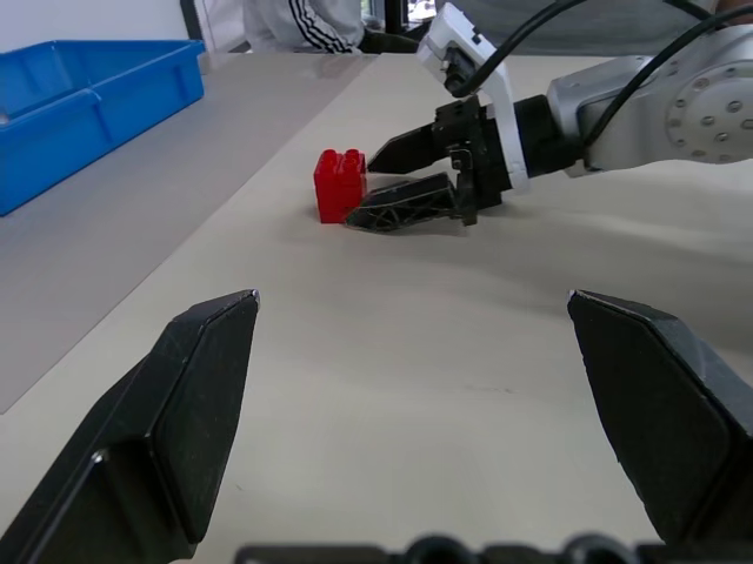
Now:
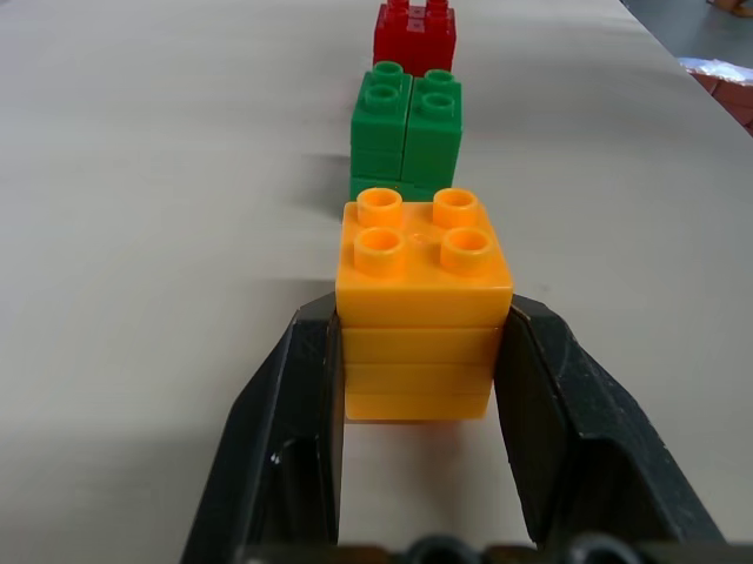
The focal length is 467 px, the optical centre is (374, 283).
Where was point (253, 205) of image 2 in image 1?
[407, 506]
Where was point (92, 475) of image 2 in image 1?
out of view
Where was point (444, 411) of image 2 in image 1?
out of view
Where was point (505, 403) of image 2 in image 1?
on the gripper
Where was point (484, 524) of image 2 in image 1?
out of view
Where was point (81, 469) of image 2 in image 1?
out of view
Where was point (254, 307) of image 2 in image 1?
out of view
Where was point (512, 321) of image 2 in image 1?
on the gripper
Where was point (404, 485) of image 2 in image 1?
out of view
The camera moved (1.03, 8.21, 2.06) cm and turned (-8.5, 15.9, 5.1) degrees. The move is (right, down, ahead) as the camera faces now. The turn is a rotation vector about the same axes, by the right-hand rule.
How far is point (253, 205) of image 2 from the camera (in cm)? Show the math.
Same point in image 1: (407, 506)
Lens distortion: small
Corrected for the turn = (407, 506) rotated by (8.5, -15.9, -5.1) degrees = (294, 430)
Parallax in y = 430 − 205 = 225 px
Pixels from centre = 430 − 283 = 147 px
Depth = (focal length × move down − pixels from centre × move ahead) ÷ parallax = (467 × 8.21 − 147 × 2.06) ÷ 225 = (3834.07 − 302.82) ÷ 225 = 3531.25 ÷ 225 = 15.7 cm
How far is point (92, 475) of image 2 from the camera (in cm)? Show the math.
Same point in image 1: out of view, so can't triangulate
Estimated depth ≈ 9.1 cm
